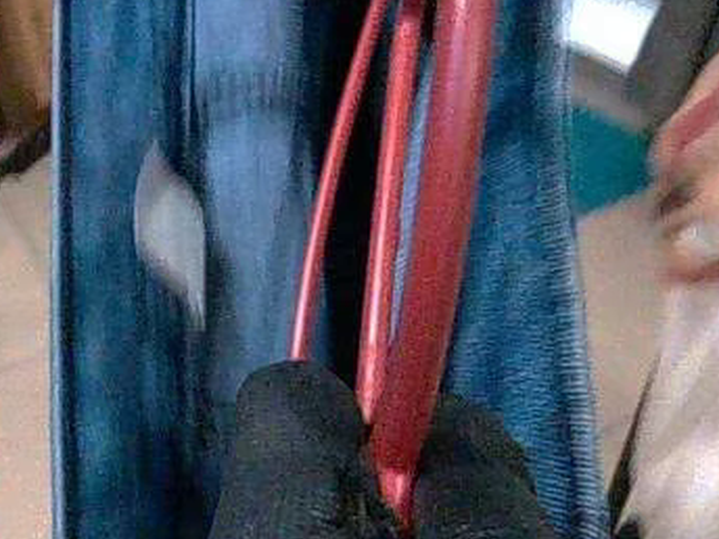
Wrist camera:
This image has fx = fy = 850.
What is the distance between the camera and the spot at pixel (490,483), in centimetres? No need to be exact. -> 7
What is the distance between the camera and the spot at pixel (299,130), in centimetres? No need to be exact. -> 17
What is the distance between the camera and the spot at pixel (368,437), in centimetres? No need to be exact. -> 8
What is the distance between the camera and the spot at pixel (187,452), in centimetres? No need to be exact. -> 15
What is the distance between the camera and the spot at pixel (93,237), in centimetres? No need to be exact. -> 15
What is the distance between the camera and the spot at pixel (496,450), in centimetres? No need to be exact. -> 8
